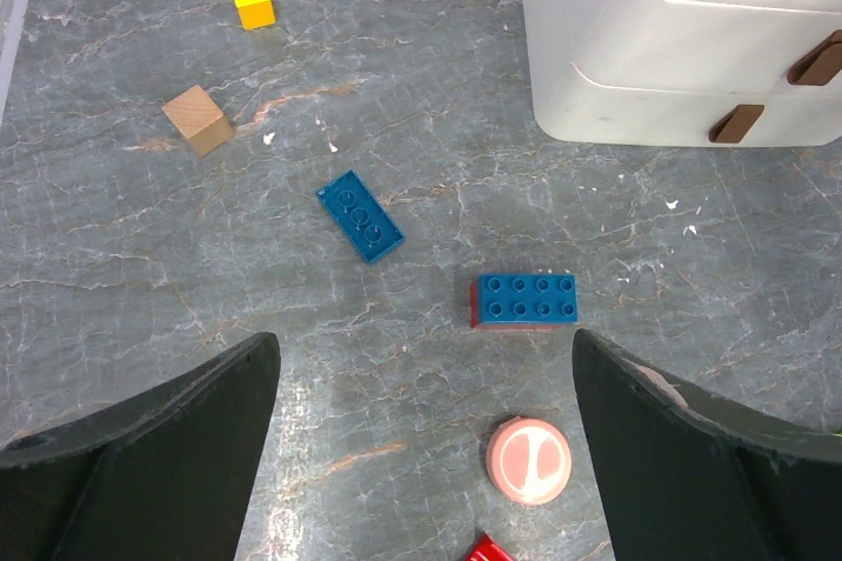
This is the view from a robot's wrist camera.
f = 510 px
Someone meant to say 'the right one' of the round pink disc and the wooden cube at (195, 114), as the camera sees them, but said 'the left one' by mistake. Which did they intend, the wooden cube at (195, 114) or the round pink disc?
The round pink disc.
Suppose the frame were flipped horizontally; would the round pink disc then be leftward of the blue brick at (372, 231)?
Yes.
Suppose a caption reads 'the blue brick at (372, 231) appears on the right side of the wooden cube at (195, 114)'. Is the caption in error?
No.
